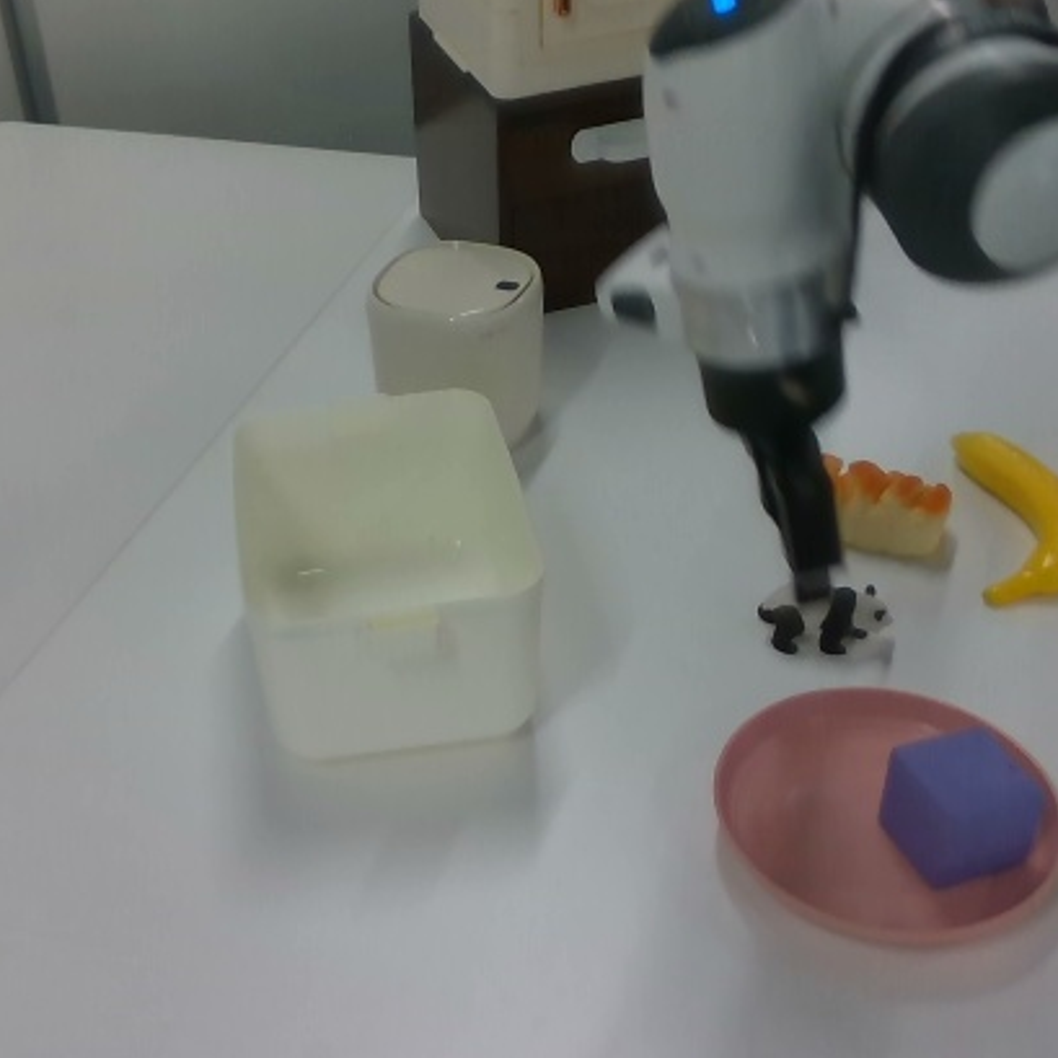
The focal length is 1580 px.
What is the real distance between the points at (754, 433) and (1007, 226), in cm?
19.8
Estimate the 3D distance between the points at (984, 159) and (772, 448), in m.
0.217
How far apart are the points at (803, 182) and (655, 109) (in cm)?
7.5
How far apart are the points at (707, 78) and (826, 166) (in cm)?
7.8
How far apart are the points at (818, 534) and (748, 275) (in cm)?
14.8
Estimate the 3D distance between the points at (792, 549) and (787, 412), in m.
0.072
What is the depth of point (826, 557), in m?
0.836
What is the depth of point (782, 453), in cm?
81.9
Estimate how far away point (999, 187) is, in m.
0.635
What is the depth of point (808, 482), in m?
0.811
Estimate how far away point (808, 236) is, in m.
0.739
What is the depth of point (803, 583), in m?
0.827
